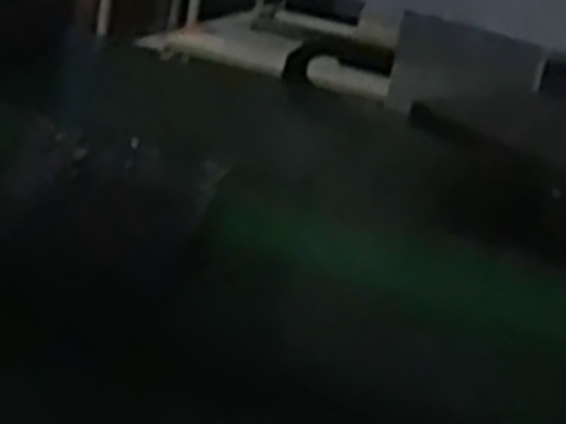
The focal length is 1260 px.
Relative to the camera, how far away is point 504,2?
1322 millimetres

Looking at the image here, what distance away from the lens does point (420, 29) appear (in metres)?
1.36

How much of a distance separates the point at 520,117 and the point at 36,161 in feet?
1.67

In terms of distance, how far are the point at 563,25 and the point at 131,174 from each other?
0.54 metres

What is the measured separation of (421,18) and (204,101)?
0.29m

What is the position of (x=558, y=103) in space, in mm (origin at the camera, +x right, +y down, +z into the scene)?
(274, -109, 1289)

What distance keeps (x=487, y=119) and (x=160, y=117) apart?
0.48 metres

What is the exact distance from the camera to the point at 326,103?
149.1 cm

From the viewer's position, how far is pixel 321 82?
148.7 centimetres

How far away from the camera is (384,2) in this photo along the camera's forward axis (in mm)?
1369

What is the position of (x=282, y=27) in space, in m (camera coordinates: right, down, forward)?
(-0.002, -0.263, 1.788)

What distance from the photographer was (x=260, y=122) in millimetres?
1497

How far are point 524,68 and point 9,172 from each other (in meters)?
0.62

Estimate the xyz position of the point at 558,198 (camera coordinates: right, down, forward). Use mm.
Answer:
(208, -11, 983)

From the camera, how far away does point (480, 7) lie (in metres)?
1.34

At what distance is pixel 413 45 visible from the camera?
136.2 centimetres

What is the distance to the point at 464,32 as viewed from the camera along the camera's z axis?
1.34 meters
